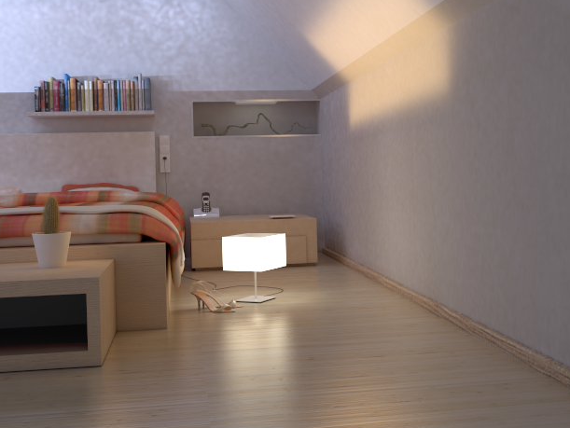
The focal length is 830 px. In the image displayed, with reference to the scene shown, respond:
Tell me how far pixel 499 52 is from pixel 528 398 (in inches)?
47.9

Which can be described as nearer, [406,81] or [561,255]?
[561,255]

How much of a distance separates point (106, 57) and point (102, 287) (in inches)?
150

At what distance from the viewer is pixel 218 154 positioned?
655 cm

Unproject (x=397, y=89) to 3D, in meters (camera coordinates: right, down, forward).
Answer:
(0.58, -0.64, 4.22)

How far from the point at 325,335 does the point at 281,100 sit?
3595mm

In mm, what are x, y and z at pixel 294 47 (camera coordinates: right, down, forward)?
(67, -1196, 5887)

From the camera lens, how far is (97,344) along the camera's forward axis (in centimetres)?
287

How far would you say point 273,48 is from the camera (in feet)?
21.2

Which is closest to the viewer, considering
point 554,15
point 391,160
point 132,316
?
point 554,15

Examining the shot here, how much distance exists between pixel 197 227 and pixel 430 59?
8.06ft

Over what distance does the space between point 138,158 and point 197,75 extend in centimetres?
81

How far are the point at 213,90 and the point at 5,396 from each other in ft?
14.0

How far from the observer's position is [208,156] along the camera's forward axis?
6.54 m

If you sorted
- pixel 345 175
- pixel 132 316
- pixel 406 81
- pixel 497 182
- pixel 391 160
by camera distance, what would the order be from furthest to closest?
pixel 345 175 > pixel 391 160 > pixel 406 81 > pixel 132 316 > pixel 497 182

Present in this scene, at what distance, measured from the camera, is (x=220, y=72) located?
6.52 metres

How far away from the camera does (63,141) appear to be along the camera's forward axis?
6301mm

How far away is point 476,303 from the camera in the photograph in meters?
3.18

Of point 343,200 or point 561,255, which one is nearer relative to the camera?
point 561,255

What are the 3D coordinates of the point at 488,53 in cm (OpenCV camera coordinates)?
(74, -58, 295)

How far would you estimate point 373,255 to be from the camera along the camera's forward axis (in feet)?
16.1

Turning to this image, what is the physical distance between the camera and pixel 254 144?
21.6ft
